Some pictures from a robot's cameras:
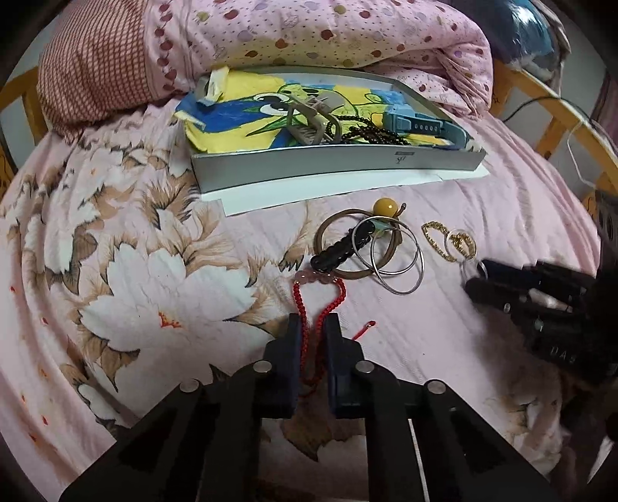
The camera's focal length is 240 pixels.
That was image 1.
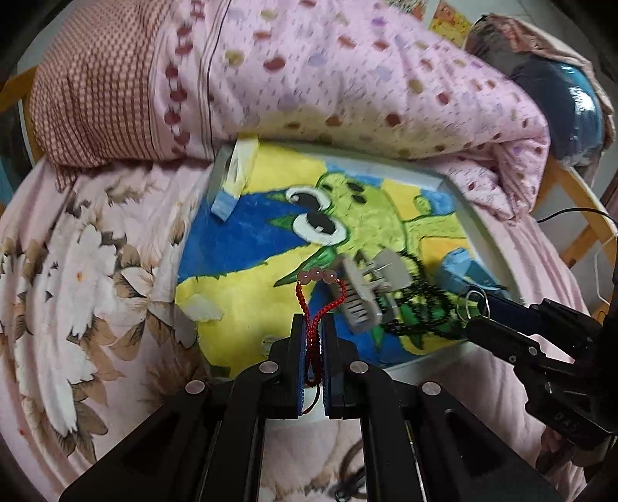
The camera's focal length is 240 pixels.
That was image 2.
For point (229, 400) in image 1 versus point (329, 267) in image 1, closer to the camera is point (229, 400) in image 1.
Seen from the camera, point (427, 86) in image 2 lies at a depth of 192 millimetres.
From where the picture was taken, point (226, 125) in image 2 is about 202 millimetres away.
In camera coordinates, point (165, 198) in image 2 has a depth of 213 millimetres.
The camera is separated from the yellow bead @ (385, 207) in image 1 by 159 millimetres.
